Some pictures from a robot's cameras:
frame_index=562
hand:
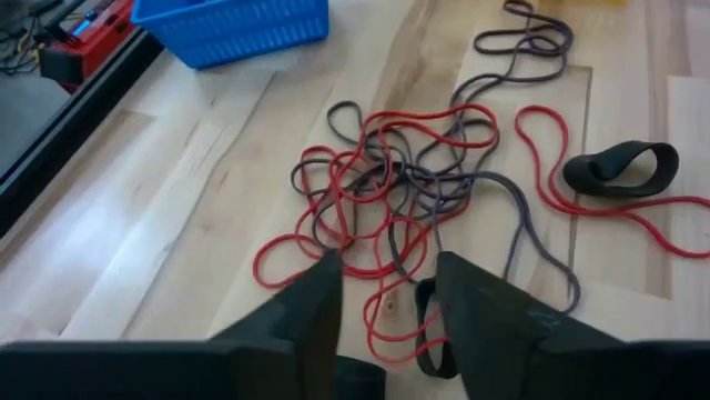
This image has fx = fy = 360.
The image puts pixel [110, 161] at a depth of 27 centimeters.
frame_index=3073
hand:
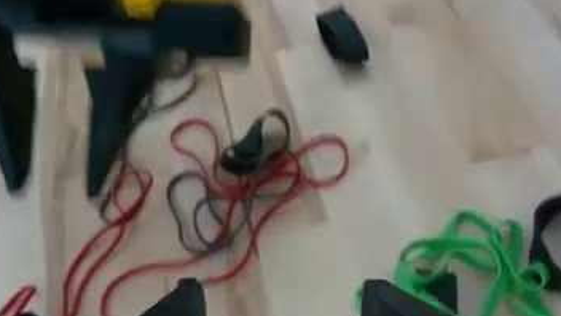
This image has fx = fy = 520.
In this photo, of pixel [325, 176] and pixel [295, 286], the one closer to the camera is pixel [295, 286].
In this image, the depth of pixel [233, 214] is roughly 31 centimeters.
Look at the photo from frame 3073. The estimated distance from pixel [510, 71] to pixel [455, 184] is 10 centimeters.
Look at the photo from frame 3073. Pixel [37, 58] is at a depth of 45 centimeters.
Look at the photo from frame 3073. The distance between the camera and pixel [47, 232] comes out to 32 centimeters.
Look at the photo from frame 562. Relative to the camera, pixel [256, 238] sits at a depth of 22 centimeters.
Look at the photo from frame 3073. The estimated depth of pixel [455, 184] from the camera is 30 centimeters.
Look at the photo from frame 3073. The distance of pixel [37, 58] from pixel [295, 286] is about 32 centimeters.
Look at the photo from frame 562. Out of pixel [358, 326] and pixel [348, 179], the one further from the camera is pixel [348, 179].
